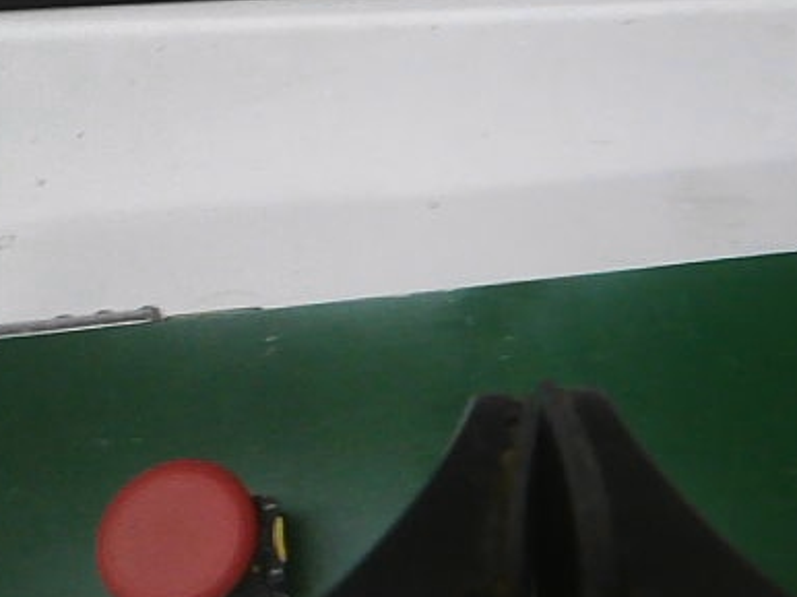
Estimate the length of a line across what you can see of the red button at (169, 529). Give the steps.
Physical span ≈ 3.9 cm
Opposite edges: (125, 485), (230, 591)
Span in the image = √((230 - 125)² + (591 - 485)²) = 149 px
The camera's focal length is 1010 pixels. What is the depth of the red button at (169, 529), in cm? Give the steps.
Depth = focal length × physical span / span in the image = 1010 × 3.9 / 149 = 26.4 cm
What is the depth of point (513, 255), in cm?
43.4
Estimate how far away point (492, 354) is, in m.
0.348
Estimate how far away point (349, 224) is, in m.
0.435
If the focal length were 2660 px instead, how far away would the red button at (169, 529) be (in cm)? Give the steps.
Depth = focal length × physical span / span in the image = 2660 × 3.9 / 149 = 69.6 cm
